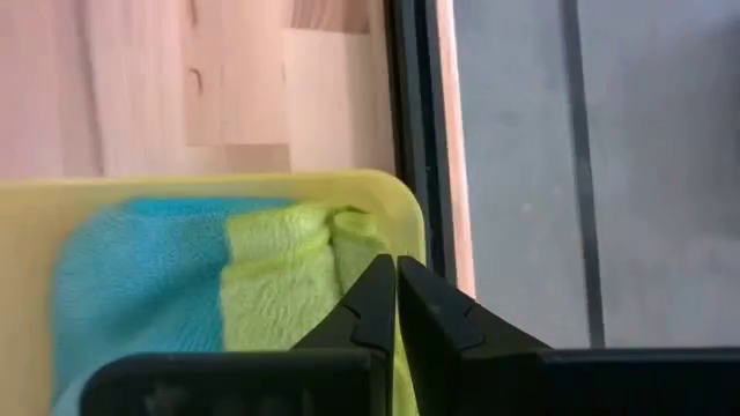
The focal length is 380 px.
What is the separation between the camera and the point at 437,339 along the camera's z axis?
6.9cm

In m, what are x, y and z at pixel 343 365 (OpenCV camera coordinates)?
(-0.002, 0.015, 0.035)

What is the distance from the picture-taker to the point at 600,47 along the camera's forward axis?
140.5 cm

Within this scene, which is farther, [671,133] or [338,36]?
[671,133]

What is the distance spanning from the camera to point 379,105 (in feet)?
0.688

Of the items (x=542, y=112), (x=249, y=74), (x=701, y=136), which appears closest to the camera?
(x=249, y=74)

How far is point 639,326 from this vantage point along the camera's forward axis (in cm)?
138.6

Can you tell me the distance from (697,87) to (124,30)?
208.6 centimetres

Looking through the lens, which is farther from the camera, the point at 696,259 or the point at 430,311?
the point at 696,259

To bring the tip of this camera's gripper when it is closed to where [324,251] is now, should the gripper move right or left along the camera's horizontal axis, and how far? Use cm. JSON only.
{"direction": "left", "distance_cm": 2.9}

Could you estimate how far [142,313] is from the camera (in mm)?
139

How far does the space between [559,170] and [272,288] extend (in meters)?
1.362

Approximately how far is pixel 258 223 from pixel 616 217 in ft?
5.117

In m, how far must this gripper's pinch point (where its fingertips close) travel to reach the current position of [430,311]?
0.037

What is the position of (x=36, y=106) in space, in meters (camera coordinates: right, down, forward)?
(-0.141, -0.043, 0.157)

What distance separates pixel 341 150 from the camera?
0.661ft

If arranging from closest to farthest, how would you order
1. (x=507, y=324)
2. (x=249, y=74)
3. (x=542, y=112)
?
(x=507, y=324)
(x=249, y=74)
(x=542, y=112)

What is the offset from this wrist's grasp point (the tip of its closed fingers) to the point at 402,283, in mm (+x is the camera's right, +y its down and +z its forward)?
(-3, -1, -19)

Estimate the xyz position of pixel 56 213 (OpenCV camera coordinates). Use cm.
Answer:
(-12.0, 0.1, 14.2)

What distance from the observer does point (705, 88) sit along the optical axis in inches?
62.16

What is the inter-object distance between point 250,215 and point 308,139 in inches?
2.58

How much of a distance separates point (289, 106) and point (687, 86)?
1.973m

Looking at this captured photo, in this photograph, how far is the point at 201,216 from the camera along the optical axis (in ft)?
0.470

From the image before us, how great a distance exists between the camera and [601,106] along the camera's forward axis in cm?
138.7

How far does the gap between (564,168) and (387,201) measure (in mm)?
1343

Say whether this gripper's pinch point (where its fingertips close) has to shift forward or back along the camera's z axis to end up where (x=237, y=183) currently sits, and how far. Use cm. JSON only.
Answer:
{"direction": "forward", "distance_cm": 4.3}
